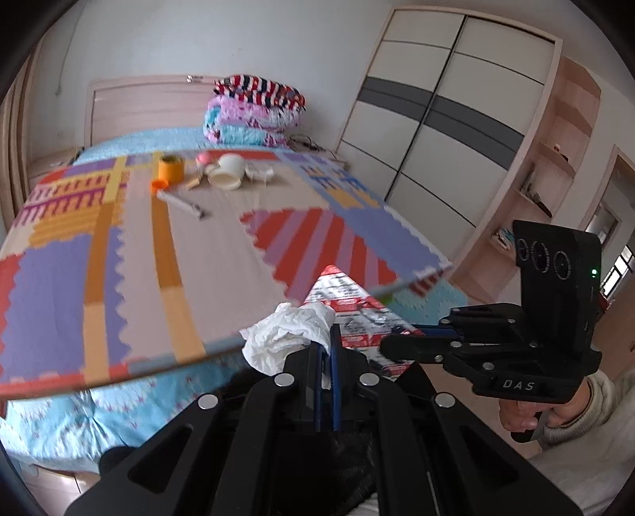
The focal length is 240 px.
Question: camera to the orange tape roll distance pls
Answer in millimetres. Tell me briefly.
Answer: Around 306 millimeters.

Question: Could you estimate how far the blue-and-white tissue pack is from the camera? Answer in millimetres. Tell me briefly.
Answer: This image doesn't seem to have a blue-and-white tissue pack in it.

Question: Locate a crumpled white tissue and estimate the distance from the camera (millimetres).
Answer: (286,337), 124 millimeters

